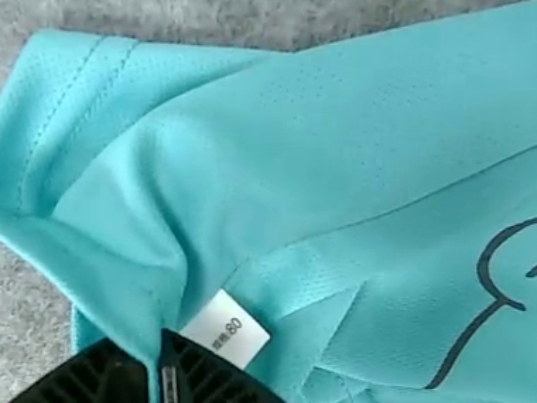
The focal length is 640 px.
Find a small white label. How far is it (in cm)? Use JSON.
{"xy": [223, 328], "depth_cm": 15.8}
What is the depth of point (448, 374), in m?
0.168
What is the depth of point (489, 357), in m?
0.167
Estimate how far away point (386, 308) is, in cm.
16.0
